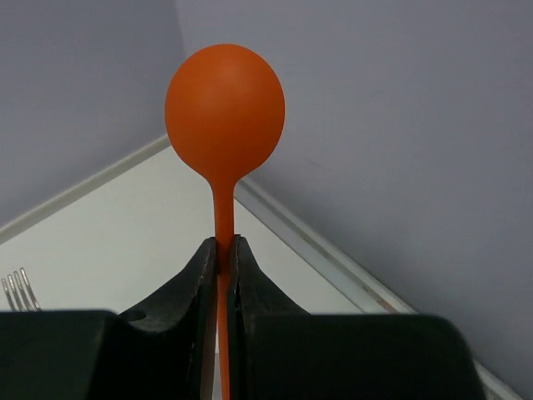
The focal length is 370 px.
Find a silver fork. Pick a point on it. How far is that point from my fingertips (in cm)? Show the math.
Where the fingertips would meet: pixel (225, 247), depth ≈ 14.9 cm
Silver fork: pixel (11, 292), depth ≈ 24.6 cm
Ahead = object depth - fingertip depth = 24.6 - 14.9 = 9.7 cm
Right of the fingertips ≈ -14.9 cm
Down from the fingertips ≈ 4.4 cm
Total distance = √(ahead² + right² + down²) = √(9.7² + (-14.9)² + 4.4²) = 18.3 cm
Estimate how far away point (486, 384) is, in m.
0.345
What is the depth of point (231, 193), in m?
0.127
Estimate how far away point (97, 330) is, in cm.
3.3
